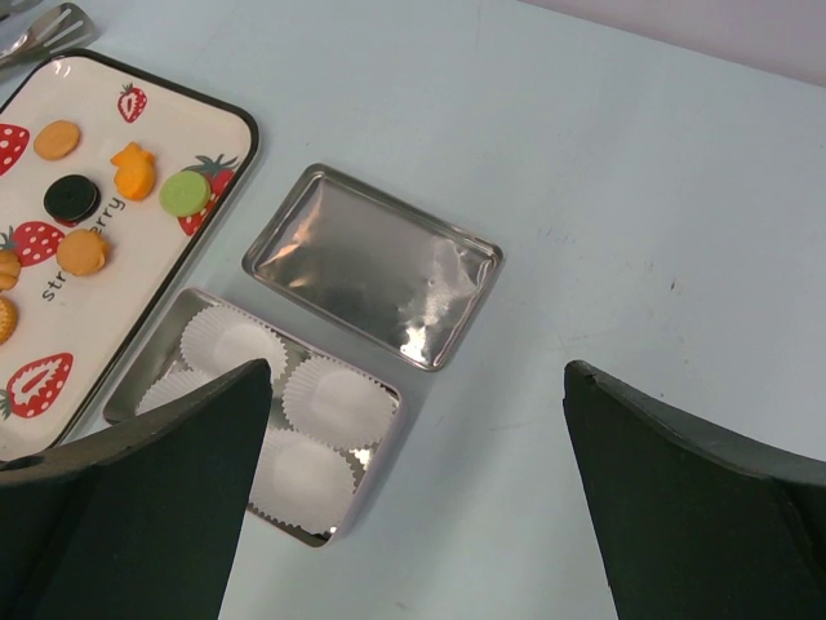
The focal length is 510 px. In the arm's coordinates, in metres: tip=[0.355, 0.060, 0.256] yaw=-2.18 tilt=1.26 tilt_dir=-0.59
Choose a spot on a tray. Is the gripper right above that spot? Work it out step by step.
Tray: pixel (351, 252)
Where the gripper would land: (436, 454)
Offset right in the image ~ -0.068 m
Offset up in the image ~ 0.164 m
Image right, in the arm's axes = (cos(yaw), sin(yaw)) = (cos(-2.18), sin(-2.18)) = (-0.572, -0.820)
Image up, in the arm's axes = (-sin(yaw), cos(yaw)) = (0.820, -0.572)
Move = offset right * image right + offset up * image up = -0.068 * (-0.572, -0.820) + 0.164 * (0.820, -0.572) = (0.173, -0.038) m
Target = tip + move = (0.355, 0.060) + (0.173, -0.038) = (0.528, 0.022) m
Distance to move = sqrt(0.173**2 + (-0.038)**2) = 0.177 m
Lined up (within 0.02 m)? 0.177 >= 0.02, so no
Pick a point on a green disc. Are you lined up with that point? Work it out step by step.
Green disc: pixel (185, 193)
Where the gripper would land: (436, 454)
Offset right in the image ~ -0.220 m
Offset up in the image ~ 0.226 m
Image right, in the arm's axes = (cos(yaw), sin(yaw)) = (cos(-2.18), sin(-2.18)) = (-0.572, -0.820)
Image up, in the arm's axes = (-sin(yaw), cos(yaw)) = (0.820, -0.572)
Move = offset right * image right + offset up * image up = -0.220 * (-0.572, -0.820) + 0.226 * (0.820, -0.572) = (0.311, 0.051) m
Target = tip + move = (0.355, 0.060) + (0.311, 0.051) = (0.666, 0.111) m
Distance to move = sqrt(0.311**2 + 0.051**2) = 0.315 m
Lined up (within 0.02 m)? 0.315 >= 0.02, so no
